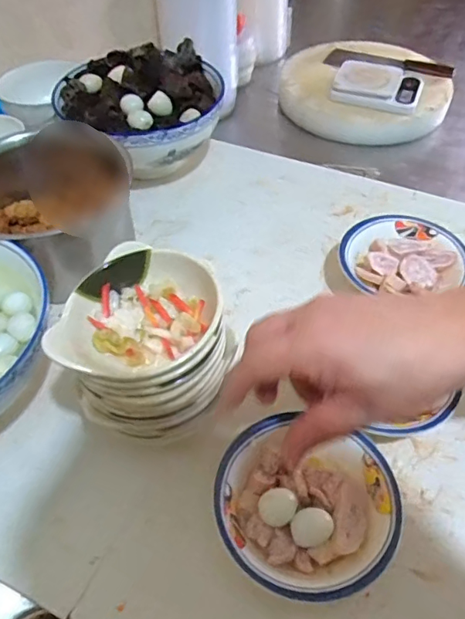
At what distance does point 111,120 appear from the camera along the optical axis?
0.572 m

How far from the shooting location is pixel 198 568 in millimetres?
357

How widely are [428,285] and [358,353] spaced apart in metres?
0.267

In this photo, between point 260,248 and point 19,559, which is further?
point 260,248

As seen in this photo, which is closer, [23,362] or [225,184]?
[23,362]

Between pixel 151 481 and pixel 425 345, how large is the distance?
9.35 inches

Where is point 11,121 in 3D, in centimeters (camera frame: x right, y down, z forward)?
(-27.5, -23.4, 61.9)

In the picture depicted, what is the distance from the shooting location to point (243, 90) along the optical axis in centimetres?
135.5

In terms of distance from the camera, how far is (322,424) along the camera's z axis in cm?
29.3

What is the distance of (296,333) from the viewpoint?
28.4cm

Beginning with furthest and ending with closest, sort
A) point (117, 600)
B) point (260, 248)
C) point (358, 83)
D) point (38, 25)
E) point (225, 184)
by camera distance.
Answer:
1. point (358, 83)
2. point (38, 25)
3. point (225, 184)
4. point (260, 248)
5. point (117, 600)

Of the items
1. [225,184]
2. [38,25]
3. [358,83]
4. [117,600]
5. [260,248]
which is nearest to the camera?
[117,600]

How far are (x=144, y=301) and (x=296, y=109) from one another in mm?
979

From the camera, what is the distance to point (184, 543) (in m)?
0.367

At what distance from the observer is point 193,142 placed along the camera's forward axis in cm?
57.2

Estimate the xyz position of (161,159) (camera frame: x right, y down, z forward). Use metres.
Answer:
(-0.082, -0.171, 0.568)

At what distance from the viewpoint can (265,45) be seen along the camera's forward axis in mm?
1353

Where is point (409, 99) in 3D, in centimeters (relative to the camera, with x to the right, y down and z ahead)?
(40.0, -47.6, 112.4)

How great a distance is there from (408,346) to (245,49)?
1225 millimetres

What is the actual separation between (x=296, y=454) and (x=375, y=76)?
1.115m

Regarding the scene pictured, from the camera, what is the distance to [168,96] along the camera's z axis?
22.78 inches

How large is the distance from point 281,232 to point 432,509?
1.078ft

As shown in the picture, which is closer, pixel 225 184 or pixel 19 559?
pixel 19 559
